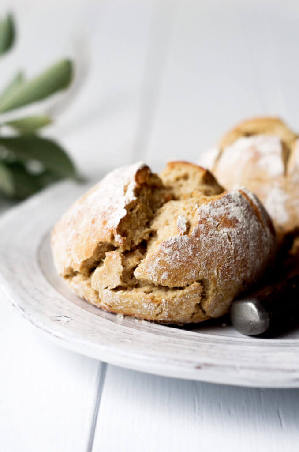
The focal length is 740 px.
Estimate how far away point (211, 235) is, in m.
0.330
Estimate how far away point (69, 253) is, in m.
0.343
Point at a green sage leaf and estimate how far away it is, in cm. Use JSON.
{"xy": [29, 124], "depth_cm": 46.5}
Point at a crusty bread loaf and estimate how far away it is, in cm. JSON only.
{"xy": [164, 243], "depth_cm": 32.6}
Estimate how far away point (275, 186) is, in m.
0.392
